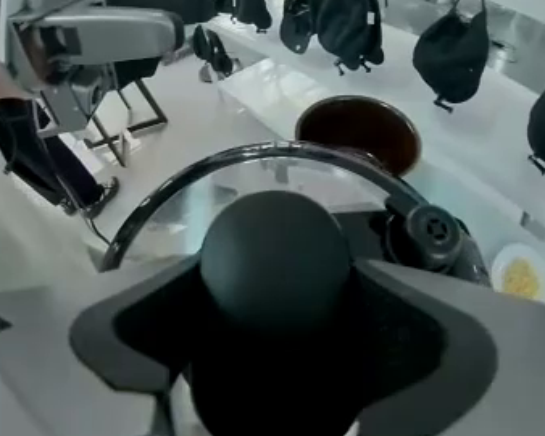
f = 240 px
[INFO] the knob at column 274, row 259 depth from viewpoint: 4.1 in
[INFO] the point at column 203, row 149 ↔ the knob at column 274, row 259 distance: 57.1 in
[INFO] depth of the point at column 463, row 36: 11.5 in
[INFO] measured distance the point at column 463, row 36 to the point at column 497, row 209: 14.2 in
[INFO] the point at column 203, row 149 depth: 56.1 in
[INFO] direct distance the point at column 65, row 79–the point at column 500, row 62: 98.8 in
